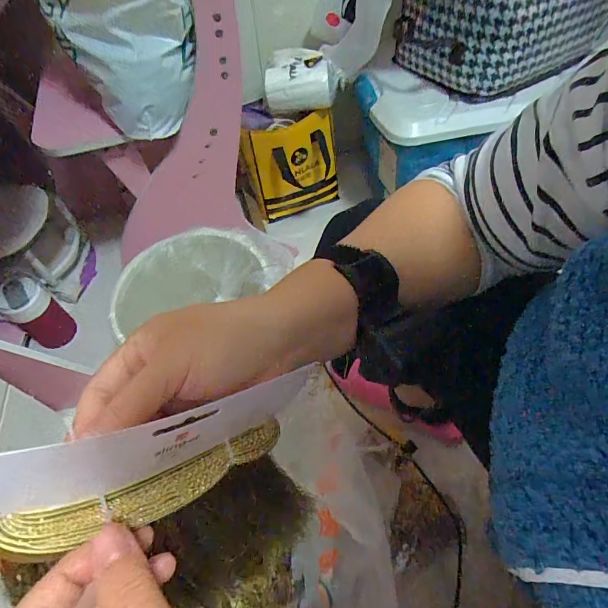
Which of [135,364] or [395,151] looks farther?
[395,151]

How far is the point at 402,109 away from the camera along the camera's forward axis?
813mm

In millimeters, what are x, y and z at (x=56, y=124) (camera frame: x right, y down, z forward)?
(-396, -287, 643)

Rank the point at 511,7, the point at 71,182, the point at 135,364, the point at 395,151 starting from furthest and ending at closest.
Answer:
1. the point at 71,182
2. the point at 395,151
3. the point at 511,7
4. the point at 135,364

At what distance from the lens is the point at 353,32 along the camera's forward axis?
30.46 inches

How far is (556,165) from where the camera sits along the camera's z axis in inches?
9.04

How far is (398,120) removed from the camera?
2.602 ft

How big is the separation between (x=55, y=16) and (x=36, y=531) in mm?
682

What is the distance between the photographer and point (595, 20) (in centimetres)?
75.0

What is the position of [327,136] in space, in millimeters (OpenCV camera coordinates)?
(55, -394, 943)

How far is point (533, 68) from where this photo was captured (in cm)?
77.2

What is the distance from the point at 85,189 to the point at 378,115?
2.401ft

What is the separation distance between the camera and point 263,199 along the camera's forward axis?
101.0 centimetres

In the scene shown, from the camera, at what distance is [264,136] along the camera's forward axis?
88.9 cm

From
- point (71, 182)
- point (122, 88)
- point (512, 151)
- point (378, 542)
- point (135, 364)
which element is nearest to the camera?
point (135, 364)

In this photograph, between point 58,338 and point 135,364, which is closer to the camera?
point 135,364

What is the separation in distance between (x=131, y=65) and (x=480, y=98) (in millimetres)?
623

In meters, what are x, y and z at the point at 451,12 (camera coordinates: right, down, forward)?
(0.259, -0.513, 0.708)

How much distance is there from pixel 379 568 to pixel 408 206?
0.447 m

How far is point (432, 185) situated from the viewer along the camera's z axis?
0.322 metres

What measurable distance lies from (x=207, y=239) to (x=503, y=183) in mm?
502

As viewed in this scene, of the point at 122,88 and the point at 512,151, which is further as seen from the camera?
the point at 122,88

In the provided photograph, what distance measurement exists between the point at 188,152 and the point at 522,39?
61.0 centimetres
